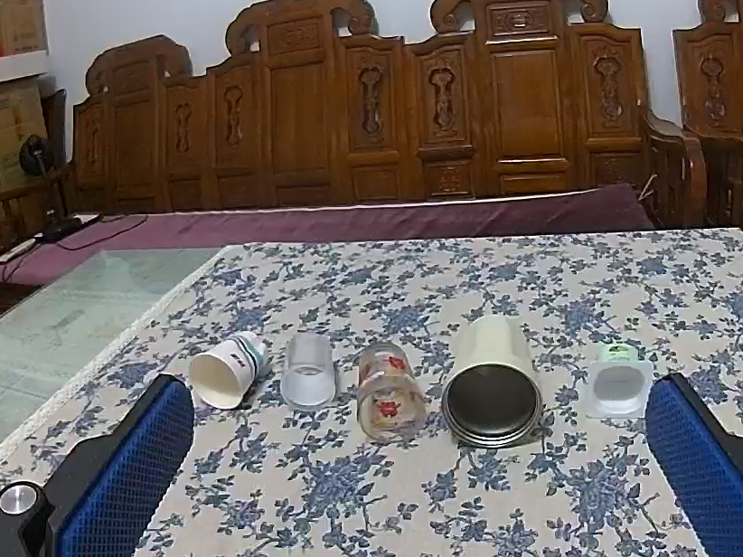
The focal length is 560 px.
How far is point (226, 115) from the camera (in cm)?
179.9
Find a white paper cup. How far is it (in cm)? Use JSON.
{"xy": [221, 373], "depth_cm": 56.9}
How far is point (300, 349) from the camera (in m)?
0.605
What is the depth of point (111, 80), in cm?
189.1
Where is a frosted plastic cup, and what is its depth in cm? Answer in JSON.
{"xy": [311, 382], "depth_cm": 57.5}
